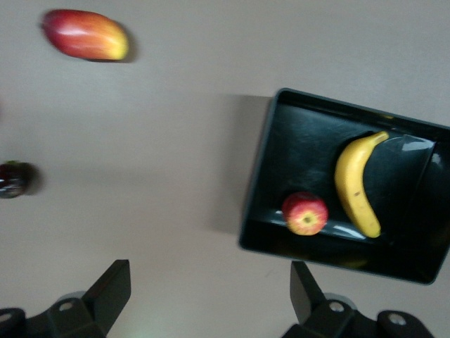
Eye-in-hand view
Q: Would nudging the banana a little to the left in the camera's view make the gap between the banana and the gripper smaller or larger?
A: smaller
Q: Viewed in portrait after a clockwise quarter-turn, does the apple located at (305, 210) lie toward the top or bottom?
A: bottom
